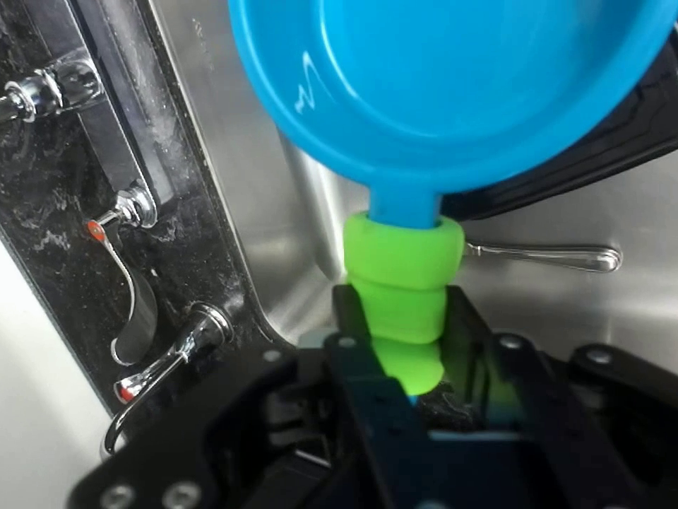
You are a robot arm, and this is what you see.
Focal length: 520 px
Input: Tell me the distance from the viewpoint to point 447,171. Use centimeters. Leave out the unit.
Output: 14.7
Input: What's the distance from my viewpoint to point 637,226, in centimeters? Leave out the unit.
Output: 41.0
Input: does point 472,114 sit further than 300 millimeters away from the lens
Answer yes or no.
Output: no
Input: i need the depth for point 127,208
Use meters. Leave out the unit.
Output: 0.411
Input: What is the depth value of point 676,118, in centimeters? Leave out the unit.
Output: 32.7
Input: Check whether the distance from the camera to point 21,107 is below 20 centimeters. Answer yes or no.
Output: no
